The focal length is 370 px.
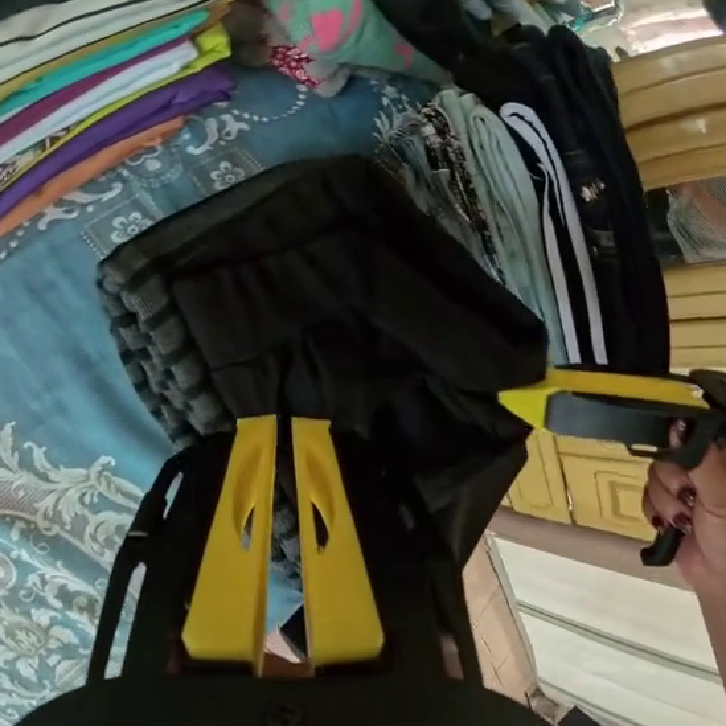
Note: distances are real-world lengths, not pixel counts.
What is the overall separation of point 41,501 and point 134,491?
0.399 ft

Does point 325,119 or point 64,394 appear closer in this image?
point 64,394

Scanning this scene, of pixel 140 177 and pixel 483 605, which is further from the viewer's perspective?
pixel 483 605

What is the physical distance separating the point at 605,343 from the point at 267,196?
0.49 meters

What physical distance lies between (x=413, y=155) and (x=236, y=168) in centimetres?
24.8

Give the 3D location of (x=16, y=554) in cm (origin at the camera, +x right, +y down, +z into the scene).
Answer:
(-41.8, 21.8, 27.5)

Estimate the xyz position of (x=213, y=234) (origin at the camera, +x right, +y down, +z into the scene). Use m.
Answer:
(-0.133, -0.125, 0.324)

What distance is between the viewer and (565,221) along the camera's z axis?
1.462 feet

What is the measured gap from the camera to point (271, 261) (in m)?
0.36

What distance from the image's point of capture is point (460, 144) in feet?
1.52

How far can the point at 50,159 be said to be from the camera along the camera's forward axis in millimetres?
263

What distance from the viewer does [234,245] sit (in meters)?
0.33

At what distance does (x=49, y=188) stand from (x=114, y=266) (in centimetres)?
17.2

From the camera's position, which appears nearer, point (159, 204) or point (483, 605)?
point (159, 204)

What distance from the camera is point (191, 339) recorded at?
0.30 m

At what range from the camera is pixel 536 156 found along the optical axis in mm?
414

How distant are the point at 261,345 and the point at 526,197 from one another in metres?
0.40

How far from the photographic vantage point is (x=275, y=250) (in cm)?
36.0

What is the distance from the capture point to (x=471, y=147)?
1.497 feet

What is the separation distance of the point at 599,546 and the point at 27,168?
2.44 m

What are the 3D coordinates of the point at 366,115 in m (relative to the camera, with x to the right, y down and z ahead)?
(0.026, -0.432, 0.589)
